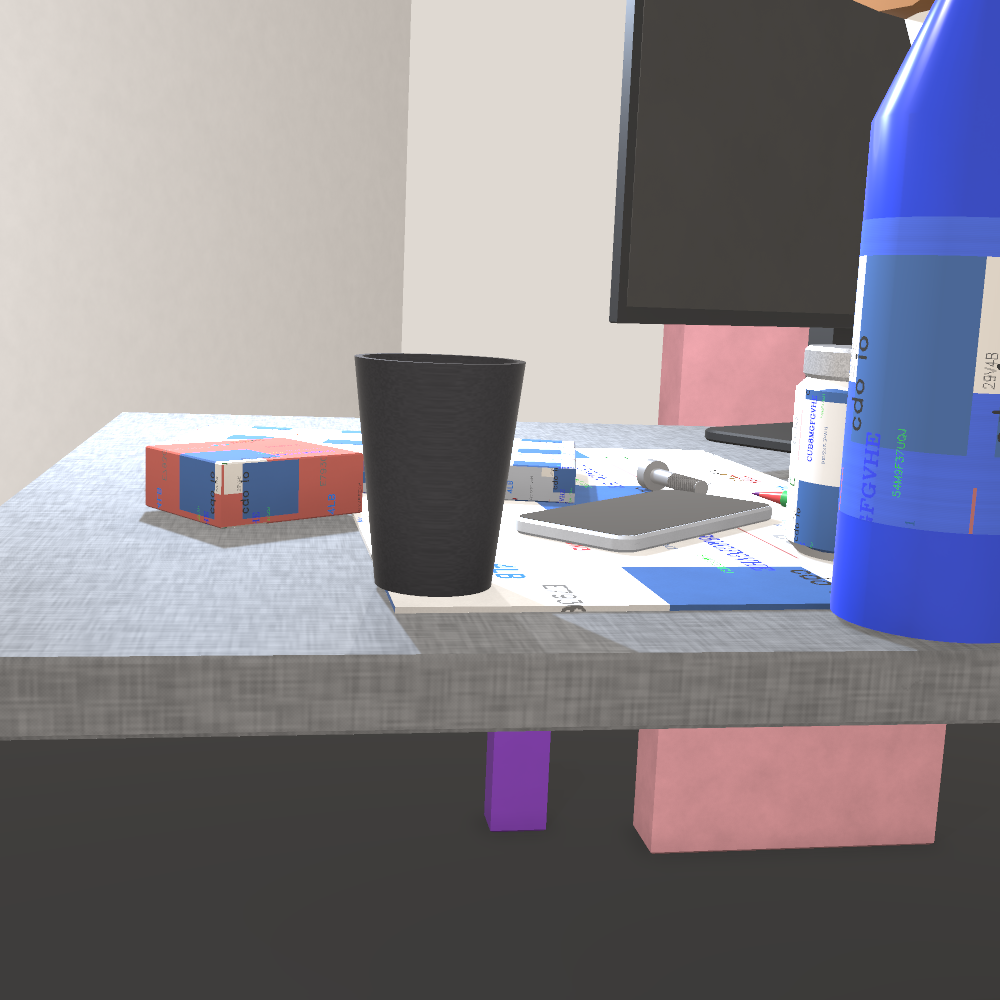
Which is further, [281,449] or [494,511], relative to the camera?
[281,449]

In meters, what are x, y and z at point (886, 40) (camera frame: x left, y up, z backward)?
(-0.324, 0.385, -1.053)

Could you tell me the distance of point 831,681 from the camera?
0.444m

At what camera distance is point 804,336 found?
195.6cm

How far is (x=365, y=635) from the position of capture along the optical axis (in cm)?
43.9

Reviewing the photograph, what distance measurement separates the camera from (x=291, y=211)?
4.664 m

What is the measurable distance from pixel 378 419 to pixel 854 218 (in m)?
0.709

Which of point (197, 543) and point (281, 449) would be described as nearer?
point (197, 543)

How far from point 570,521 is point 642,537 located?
0.138 feet

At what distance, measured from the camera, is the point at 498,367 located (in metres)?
0.473

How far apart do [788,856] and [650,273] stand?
4.729ft

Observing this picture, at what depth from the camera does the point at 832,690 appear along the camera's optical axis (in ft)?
1.458

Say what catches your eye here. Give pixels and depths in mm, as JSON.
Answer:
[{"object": "phone", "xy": [642, 520], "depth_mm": 628}, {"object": "cup", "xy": [436, 466], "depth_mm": 474}]

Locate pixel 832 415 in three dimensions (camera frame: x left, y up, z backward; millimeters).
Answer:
(-152, 39, -574)

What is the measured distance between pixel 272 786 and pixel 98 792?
303 millimetres

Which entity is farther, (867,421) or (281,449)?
(281,449)

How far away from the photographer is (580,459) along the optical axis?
91.6 centimetres

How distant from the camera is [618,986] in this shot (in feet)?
5.463
